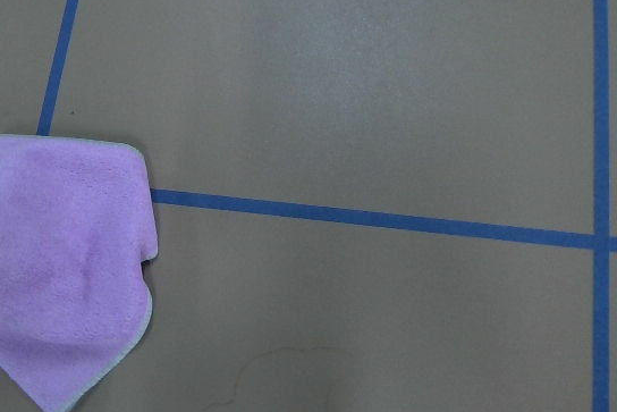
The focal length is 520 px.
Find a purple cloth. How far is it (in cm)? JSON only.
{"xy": [51, 237], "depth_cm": 33.1}
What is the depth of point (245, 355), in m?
0.352
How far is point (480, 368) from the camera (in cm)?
33.5
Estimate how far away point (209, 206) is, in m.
0.375
